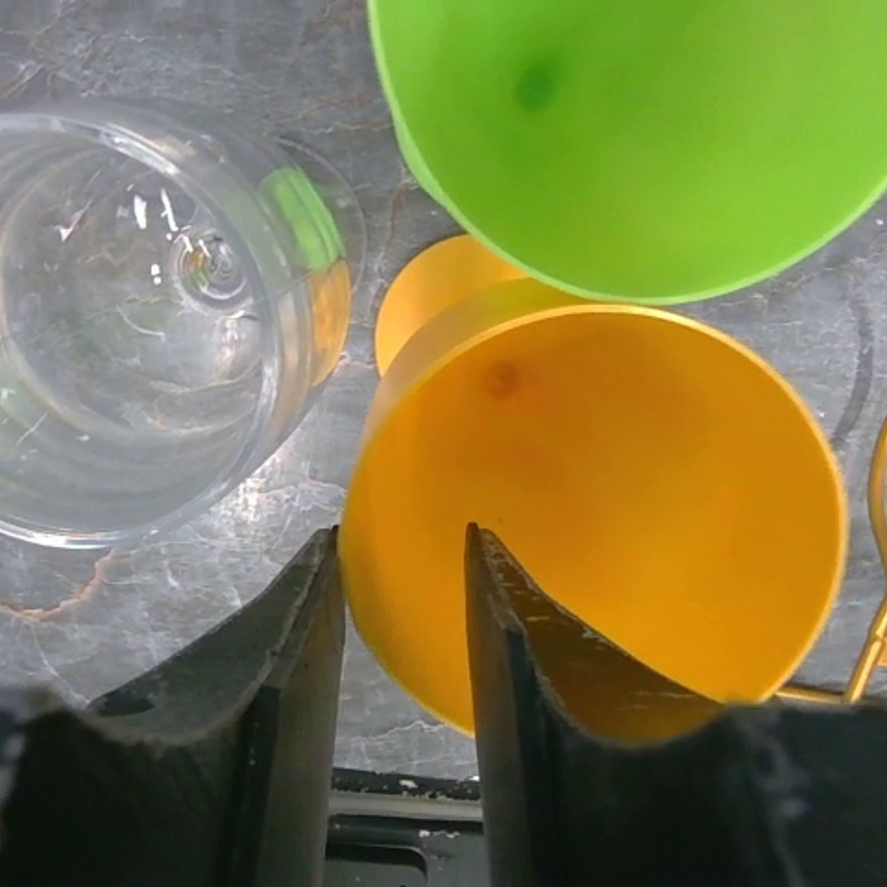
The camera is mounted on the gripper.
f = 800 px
Distance from the fingertips to the green bowl near x=758, y=106: 100mm.
